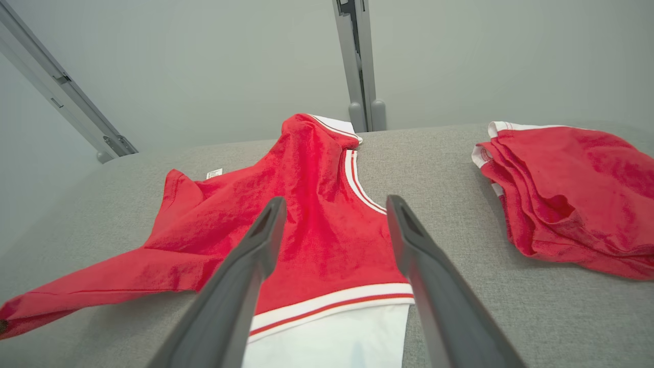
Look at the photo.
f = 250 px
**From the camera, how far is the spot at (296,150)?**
Roughly 33.5 cm.

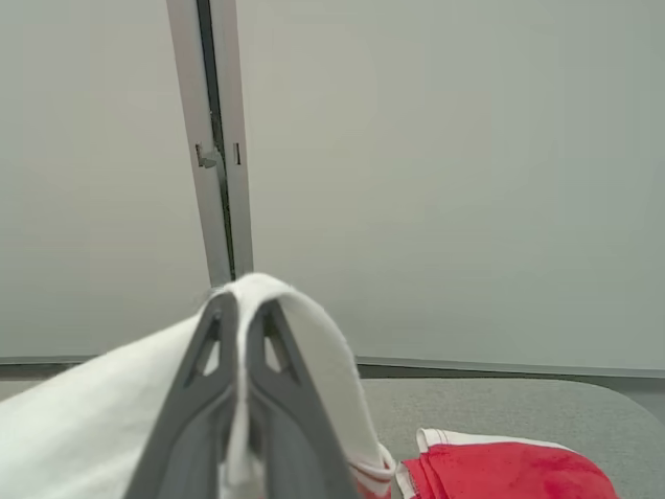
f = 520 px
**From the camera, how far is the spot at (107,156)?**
Roughly 72.3 cm.

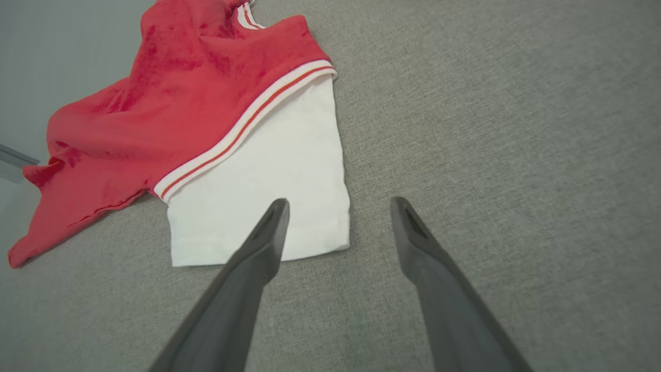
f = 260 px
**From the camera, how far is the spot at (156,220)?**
Roughly 19.8 cm.

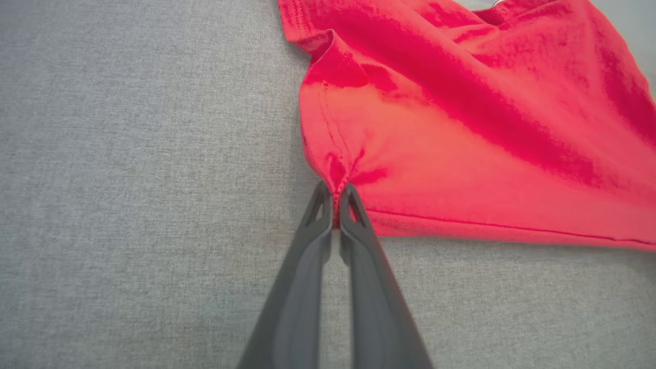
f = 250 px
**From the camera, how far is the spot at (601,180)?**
Roughly 18.5 cm.

